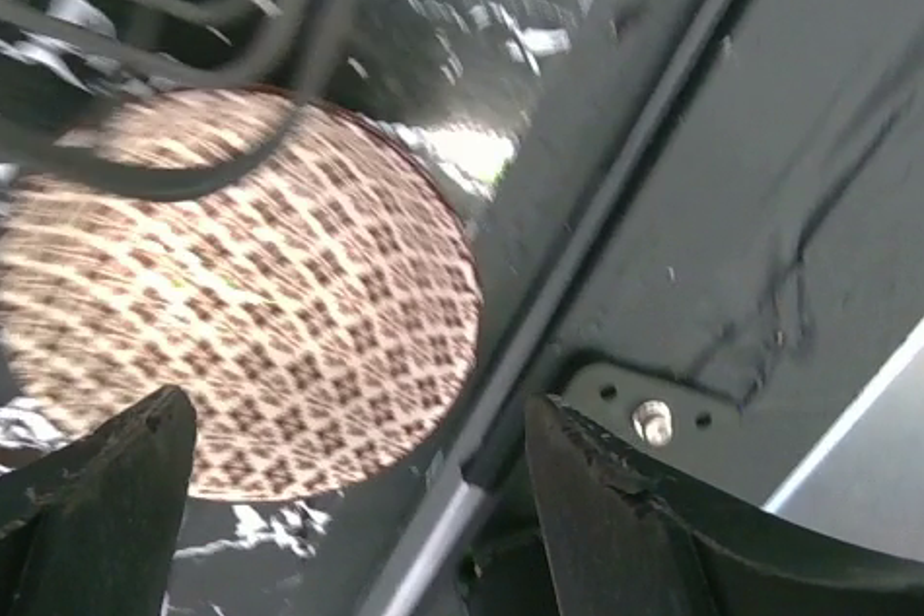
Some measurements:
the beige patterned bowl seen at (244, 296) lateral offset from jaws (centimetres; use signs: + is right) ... -3.8
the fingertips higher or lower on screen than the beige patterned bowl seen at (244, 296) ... lower
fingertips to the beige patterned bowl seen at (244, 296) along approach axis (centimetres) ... 7.1
